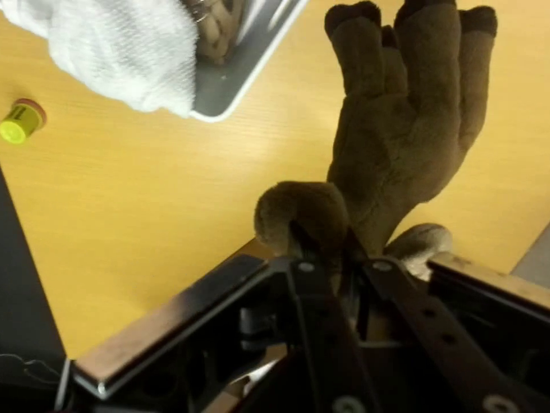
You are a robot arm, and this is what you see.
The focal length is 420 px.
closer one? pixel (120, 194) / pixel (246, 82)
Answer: pixel (246, 82)
